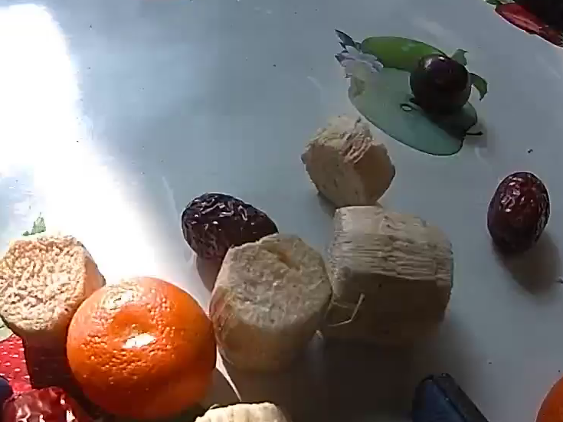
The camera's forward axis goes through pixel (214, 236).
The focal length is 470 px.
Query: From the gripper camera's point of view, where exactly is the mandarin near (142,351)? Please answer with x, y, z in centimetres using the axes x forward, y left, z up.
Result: [9.1, 1.4, -2.2]
